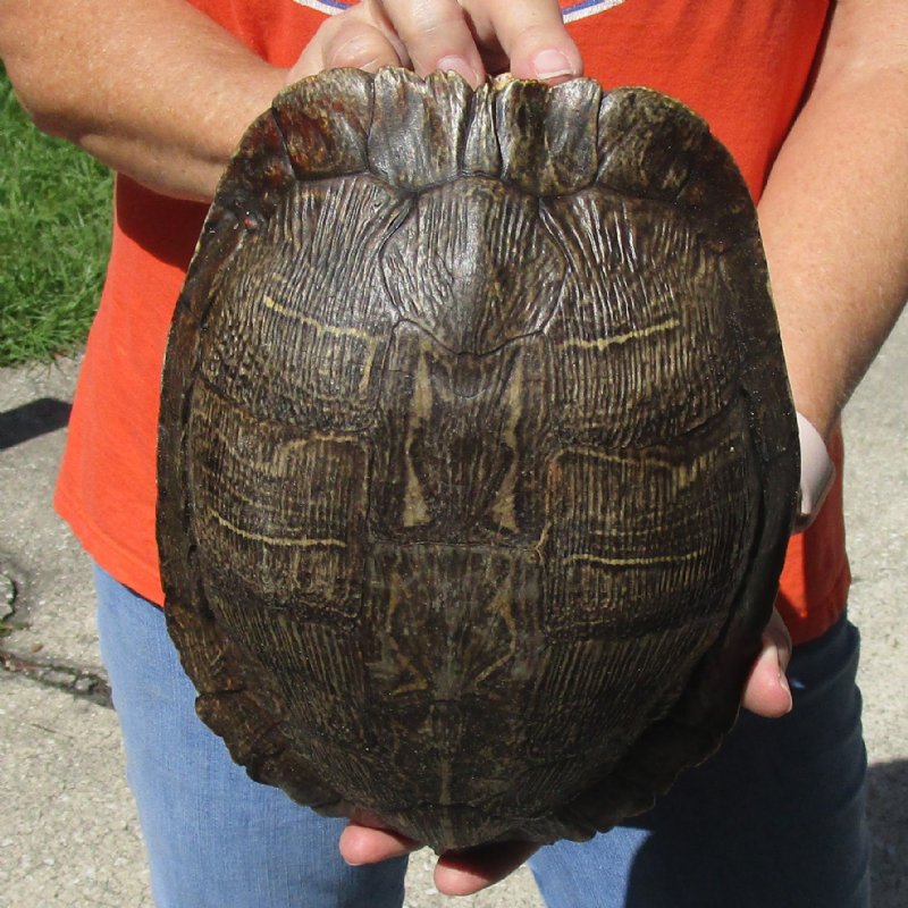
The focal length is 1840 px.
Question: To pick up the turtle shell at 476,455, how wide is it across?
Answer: Around 8.2 inches across.

